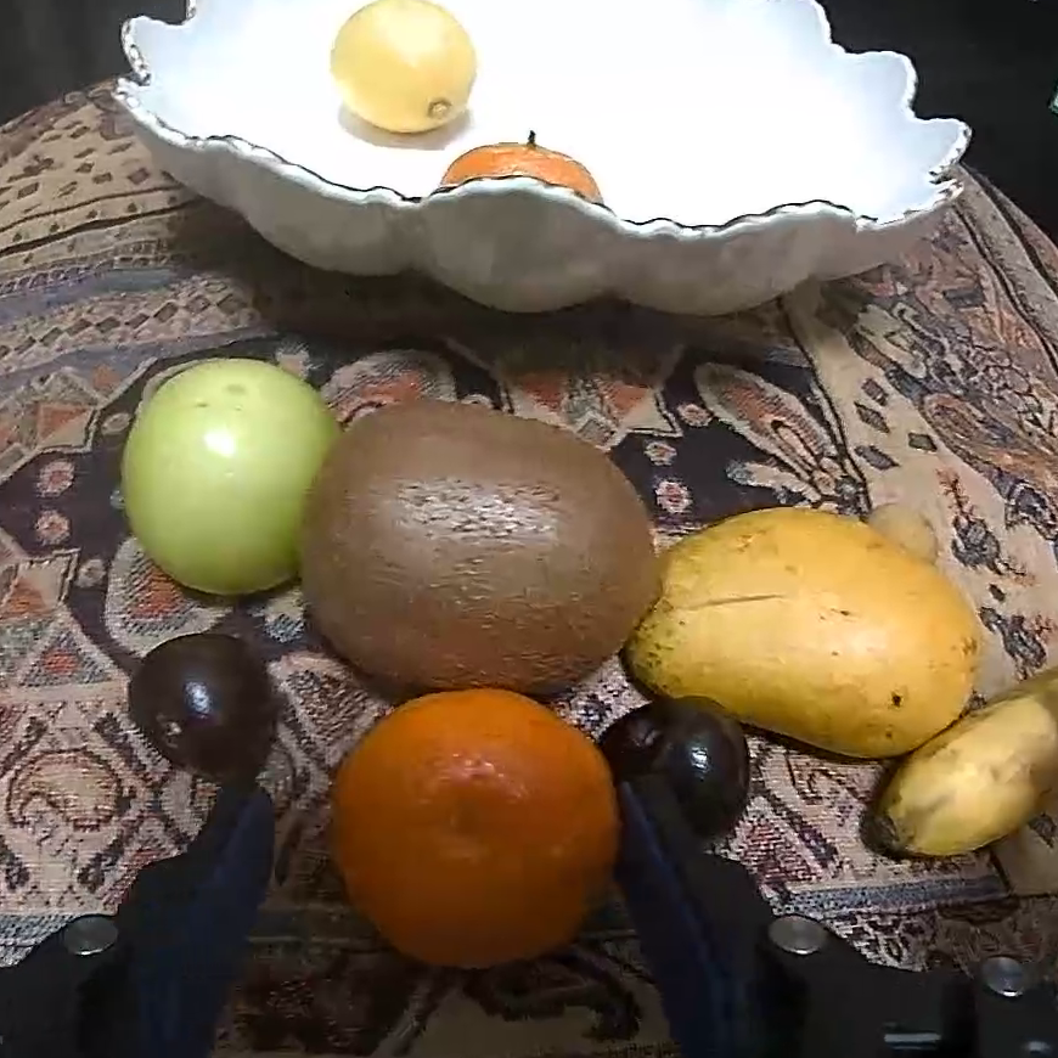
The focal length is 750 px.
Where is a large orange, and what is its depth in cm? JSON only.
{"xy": [473, 826], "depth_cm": 9.9}
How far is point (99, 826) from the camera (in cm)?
13.1
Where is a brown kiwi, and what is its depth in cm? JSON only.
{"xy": [473, 546], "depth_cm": 11.3}
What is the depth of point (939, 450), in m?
0.18
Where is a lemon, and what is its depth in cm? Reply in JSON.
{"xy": [405, 57], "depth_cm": 20.8}
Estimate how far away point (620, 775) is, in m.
0.12
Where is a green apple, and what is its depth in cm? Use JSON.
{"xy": [230, 442], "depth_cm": 13.2}
